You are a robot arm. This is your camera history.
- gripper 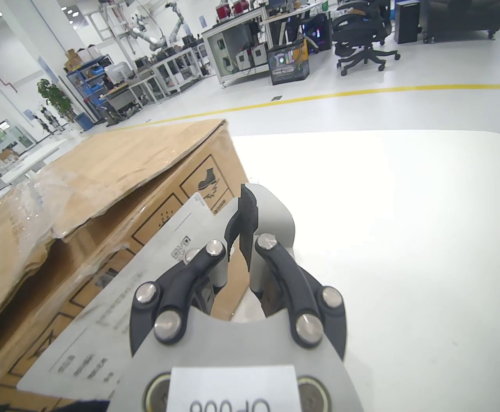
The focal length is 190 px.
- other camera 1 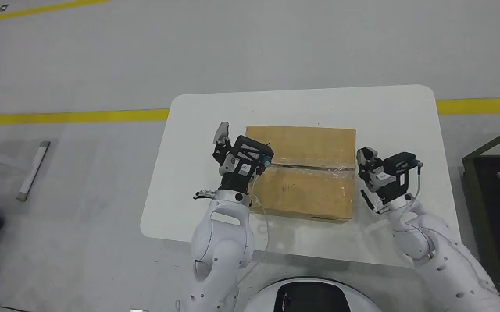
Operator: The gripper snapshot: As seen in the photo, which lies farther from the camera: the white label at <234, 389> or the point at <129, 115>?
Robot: the point at <129, 115>
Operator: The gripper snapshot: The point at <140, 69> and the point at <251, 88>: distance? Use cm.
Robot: about 349 centimetres
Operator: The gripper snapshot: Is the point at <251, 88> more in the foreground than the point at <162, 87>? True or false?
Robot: true
